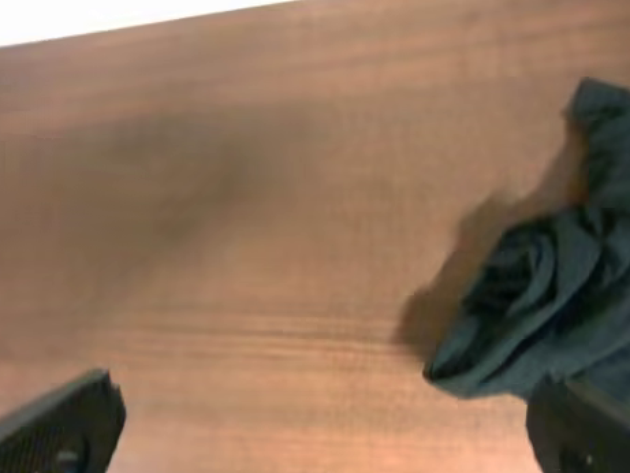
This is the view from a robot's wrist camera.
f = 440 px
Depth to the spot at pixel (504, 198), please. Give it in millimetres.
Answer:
Around 401mm.
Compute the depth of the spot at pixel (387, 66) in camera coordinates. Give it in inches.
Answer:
Around 18.9in.
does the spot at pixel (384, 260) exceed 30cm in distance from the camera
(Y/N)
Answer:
Y.
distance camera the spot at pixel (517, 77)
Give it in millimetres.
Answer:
Around 444mm.
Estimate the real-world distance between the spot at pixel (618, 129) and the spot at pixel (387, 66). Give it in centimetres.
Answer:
Around 23.1cm.
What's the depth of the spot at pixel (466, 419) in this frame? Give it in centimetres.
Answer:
Around 34.6cm.
